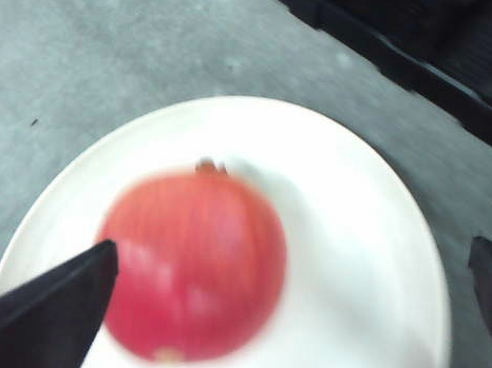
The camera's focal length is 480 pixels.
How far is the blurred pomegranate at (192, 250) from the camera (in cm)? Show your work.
Real size ~ 7.0 cm
Opposite edges: (187, 172), (201, 359)
Apparent size = sqrt((201 - 187)**2 + (359 - 172)**2) = 188 px
Depth = focal length * real size / apparent size = 480 * 7.0 / 188 = 17.9 cm
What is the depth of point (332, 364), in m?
0.206
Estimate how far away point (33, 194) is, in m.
0.266
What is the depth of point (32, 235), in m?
0.232
